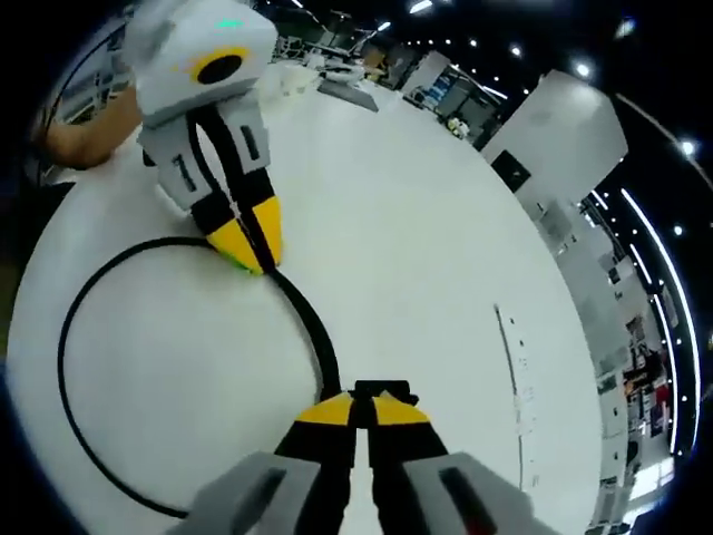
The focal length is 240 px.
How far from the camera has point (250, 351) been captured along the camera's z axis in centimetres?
13.2

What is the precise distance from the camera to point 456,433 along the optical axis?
0.157 meters

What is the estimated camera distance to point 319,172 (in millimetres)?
261

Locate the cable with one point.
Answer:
[65, 334]

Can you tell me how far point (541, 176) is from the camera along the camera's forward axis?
178.1 cm

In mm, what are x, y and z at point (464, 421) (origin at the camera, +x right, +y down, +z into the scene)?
(92, 123, 166)

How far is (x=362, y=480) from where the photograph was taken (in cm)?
11.3

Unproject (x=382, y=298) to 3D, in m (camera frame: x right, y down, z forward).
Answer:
(0.019, 0.013, 0.200)

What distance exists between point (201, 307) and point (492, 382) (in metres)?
0.273

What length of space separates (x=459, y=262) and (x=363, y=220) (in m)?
0.138

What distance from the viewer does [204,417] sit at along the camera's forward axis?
9.7cm

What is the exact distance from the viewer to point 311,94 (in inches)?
18.15

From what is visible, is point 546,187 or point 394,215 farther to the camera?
point 546,187

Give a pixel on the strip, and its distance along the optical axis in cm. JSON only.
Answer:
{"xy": [510, 365], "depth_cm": 23.0}

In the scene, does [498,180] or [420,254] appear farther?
[498,180]

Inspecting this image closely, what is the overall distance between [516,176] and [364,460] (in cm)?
280.8

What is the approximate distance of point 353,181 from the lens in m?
0.280

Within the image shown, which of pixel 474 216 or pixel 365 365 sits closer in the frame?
pixel 365 365

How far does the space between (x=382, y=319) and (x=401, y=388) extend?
0.058 metres
